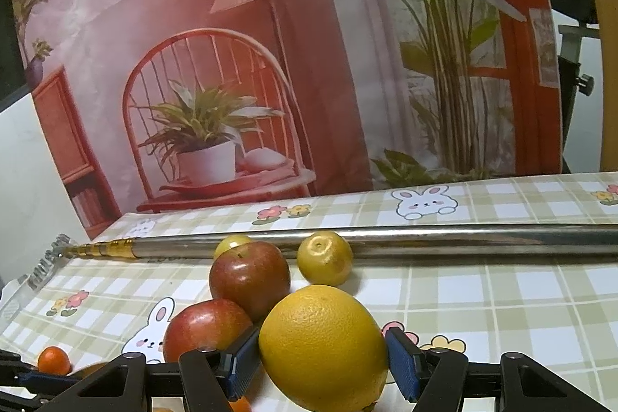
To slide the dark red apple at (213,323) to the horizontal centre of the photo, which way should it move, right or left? right
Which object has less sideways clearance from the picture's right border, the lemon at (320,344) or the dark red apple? the lemon
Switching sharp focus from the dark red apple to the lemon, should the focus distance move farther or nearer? nearer
